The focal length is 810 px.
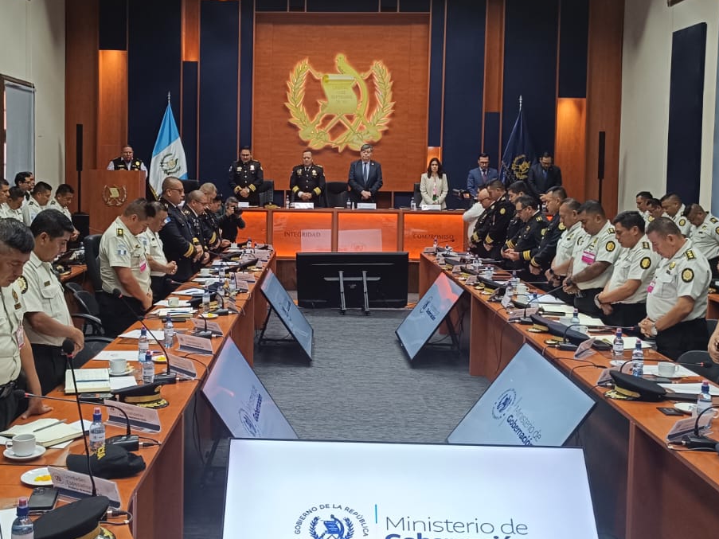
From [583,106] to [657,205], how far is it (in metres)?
3.11

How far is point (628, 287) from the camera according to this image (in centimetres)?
576

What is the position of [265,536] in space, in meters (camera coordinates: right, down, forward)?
(-0.23, 0.64, 1.98)

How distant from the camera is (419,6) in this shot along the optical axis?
12.7 metres

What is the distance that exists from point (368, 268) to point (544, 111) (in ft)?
17.7

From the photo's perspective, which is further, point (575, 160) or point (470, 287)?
point (575, 160)

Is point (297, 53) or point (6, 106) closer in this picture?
point (6, 106)

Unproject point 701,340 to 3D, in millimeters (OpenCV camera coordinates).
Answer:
(2124, 431, 5321)

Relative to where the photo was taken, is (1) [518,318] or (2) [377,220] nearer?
(1) [518,318]

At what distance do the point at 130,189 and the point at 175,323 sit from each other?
636 cm

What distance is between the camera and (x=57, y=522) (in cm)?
185

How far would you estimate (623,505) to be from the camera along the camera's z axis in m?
3.69

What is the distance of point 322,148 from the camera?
43.1 feet

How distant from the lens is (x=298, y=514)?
6.57 feet

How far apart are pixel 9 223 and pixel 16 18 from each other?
7.79 m

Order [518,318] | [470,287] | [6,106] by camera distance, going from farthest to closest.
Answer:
1. [6,106]
2. [470,287]
3. [518,318]

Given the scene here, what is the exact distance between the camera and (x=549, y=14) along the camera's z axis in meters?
12.4

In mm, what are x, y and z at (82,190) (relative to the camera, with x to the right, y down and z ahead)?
(-3894, -1108, 11080)

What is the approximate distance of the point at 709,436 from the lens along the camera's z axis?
288 centimetres

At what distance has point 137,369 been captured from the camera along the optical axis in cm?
346

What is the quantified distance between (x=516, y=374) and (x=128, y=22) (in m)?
10.0

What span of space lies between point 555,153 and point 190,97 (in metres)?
5.72

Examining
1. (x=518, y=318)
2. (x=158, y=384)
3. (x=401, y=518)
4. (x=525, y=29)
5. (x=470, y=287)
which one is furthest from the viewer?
(x=525, y=29)
